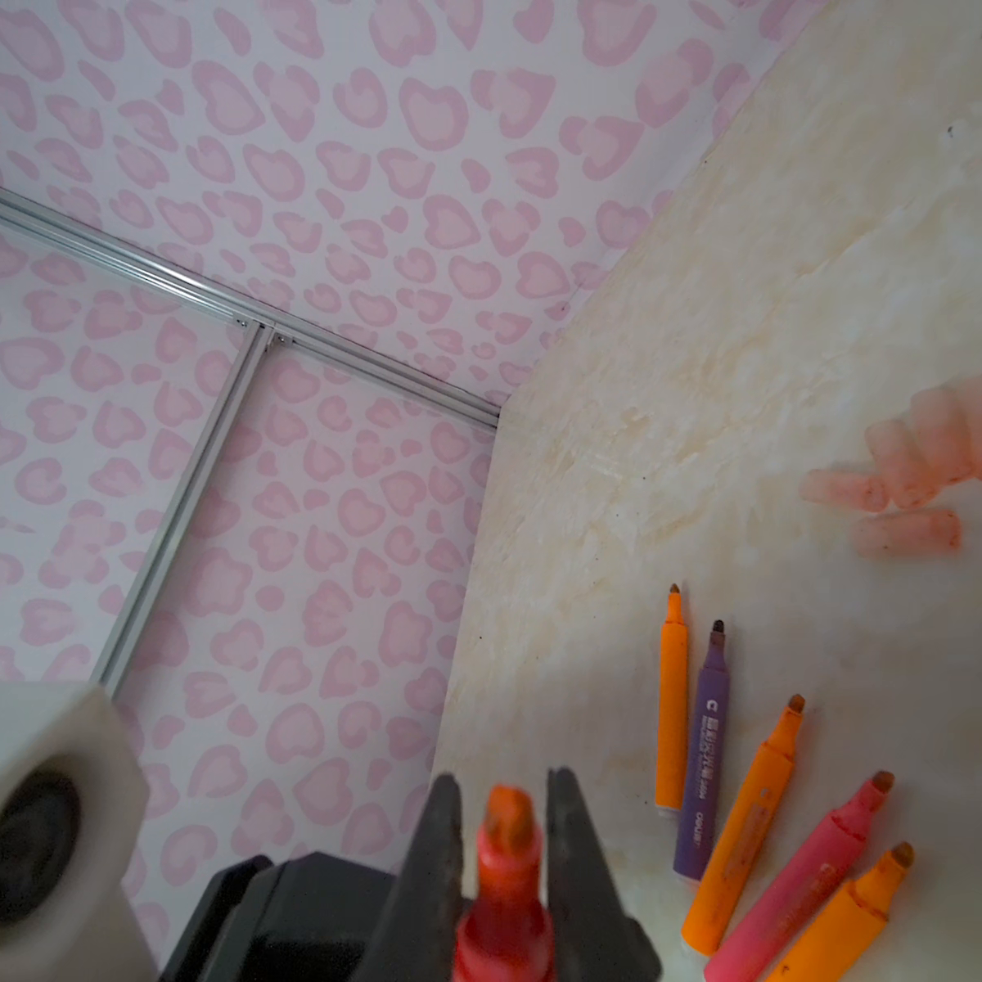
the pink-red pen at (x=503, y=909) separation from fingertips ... 0.6 inches
